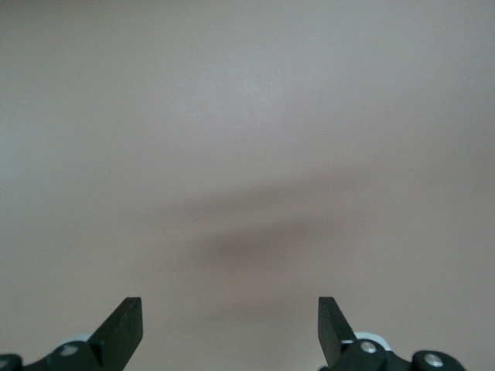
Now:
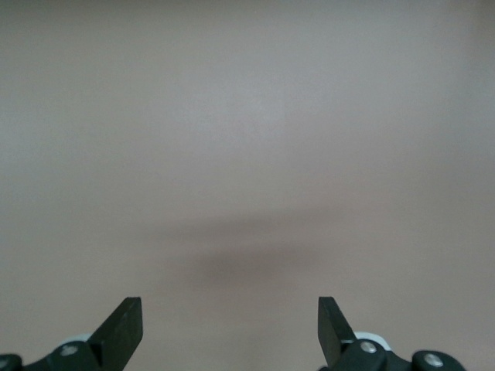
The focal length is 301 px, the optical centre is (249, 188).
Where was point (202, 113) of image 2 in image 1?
[188, 103]
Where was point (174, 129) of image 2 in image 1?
[160, 125]
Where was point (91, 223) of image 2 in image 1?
[85, 236]
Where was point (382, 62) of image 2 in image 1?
[393, 20]
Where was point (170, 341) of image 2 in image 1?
[184, 350]
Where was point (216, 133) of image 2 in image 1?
[207, 124]
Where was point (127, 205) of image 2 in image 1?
[120, 214]
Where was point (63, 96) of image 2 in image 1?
[33, 101]
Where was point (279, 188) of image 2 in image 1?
[284, 179]
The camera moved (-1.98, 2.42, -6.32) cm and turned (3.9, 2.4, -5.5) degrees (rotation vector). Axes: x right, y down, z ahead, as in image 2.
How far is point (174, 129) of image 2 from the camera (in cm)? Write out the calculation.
In image 1: (160, 125)
Lens distortion: small
Corrected for the turn = (160, 125) rotated by (-3.9, -2.4, 5.5) degrees = (153, 137)
Parallax in x = 153 - 174 = -21 px
Pixels from centre = 153 - 249 = -96 px
Depth = (focal length * move right - pixels from centre * move ahead) / parallax = (301 * (-1.98) - (-96) * (-6.32)) / (-21) = (-595.98 - 606.72) / (-21) = -1202.7 / (-21) = 57.3 cm
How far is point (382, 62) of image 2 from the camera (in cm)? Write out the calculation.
In image 1: (393, 20)
Lens distortion: small
Corrected for the turn = (393, 20) rotated by (-3.9, -2.4, 5.5) degrees = (387, 62)
Parallax in x = 387 - 382 = 5 px, too small to triangulate
Depth ~ 55.8 cm
